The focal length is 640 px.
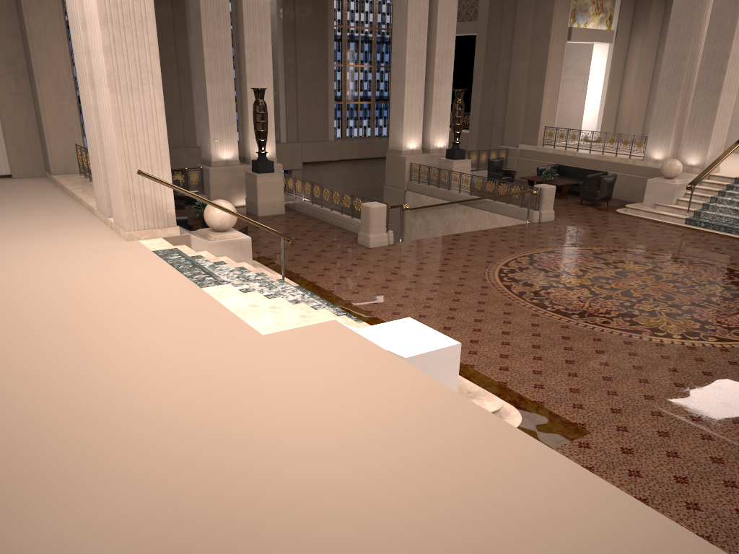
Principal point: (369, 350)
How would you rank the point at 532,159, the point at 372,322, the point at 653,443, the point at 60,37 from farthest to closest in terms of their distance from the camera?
the point at 532,159
the point at 60,37
the point at 372,322
the point at 653,443

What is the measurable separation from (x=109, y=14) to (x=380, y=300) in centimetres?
508

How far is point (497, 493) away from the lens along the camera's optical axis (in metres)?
3.65

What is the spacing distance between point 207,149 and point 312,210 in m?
3.13

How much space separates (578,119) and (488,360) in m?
21.2

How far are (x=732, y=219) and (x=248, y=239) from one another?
11.3m

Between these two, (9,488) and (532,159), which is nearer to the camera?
(9,488)

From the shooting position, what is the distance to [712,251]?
12800 mm

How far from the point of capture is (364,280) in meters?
10.6

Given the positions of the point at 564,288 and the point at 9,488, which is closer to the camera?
the point at 9,488

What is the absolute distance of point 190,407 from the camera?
450 cm

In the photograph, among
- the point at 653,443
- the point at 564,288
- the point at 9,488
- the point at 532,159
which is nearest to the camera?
the point at 9,488

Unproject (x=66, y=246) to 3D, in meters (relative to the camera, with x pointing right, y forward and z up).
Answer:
(-4.03, 8.44, 1.38)

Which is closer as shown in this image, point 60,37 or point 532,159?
point 60,37

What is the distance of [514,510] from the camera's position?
3513mm

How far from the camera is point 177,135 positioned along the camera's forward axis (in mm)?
21274

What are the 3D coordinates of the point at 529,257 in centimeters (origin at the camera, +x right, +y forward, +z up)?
(305, 1214, 177)

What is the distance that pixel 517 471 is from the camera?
12.7 ft

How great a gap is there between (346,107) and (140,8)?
59.5 feet

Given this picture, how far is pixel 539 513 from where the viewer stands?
3.49 metres

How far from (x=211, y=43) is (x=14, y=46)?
4092 millimetres

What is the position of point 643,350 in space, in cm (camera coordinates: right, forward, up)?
(348, 809, 0)

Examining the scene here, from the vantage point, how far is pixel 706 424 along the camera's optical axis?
638 centimetres
